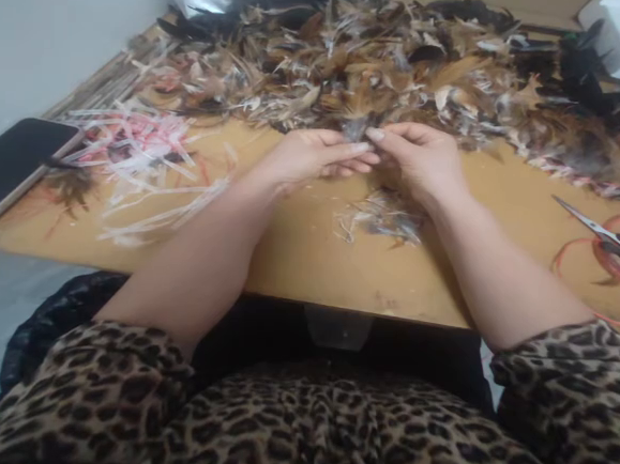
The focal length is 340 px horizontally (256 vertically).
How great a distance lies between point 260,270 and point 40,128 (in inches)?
13.64

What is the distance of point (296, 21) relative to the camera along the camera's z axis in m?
0.416

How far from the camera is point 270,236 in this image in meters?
0.372

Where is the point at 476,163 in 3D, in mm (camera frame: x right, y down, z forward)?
(226, -123, 435)

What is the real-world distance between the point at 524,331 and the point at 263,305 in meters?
0.446

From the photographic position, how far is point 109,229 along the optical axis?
356 mm

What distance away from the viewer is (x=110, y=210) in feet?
1.203

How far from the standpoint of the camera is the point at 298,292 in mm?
352

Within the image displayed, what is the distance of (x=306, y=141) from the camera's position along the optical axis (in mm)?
317

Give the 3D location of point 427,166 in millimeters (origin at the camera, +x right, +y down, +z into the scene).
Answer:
(106, -79, 293)

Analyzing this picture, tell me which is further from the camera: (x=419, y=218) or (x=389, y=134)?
(x=419, y=218)

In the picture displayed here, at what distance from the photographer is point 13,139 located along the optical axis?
38.5cm

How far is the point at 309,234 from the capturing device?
0.372 meters

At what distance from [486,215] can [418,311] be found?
0.457 feet

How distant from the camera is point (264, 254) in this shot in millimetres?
368

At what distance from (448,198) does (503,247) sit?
0.227 ft

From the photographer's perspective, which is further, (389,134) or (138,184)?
(138,184)

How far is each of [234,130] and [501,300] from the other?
1.227ft

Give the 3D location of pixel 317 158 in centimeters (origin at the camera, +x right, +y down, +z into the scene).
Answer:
(0.7, -9.2, 30.8)

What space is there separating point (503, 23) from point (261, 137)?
1.855ft
